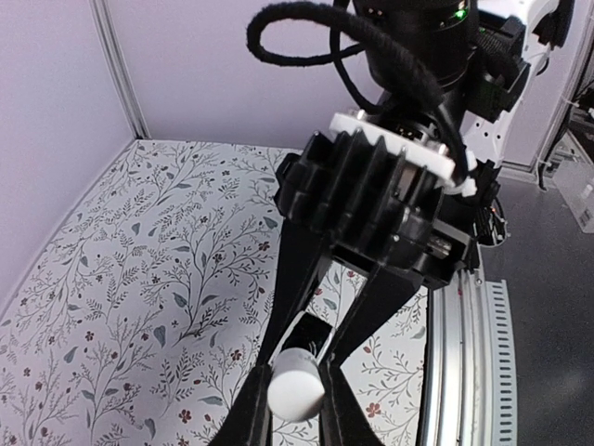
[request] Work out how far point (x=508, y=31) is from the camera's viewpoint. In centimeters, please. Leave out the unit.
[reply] 16.7
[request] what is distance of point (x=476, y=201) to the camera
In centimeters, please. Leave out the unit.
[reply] 40.9
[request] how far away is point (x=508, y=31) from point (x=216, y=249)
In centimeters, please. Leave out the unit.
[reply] 47.0
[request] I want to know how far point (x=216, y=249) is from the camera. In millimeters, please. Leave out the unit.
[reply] 495
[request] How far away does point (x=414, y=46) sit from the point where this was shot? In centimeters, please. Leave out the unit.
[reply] 11.9
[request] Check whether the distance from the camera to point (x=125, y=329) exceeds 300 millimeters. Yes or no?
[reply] yes
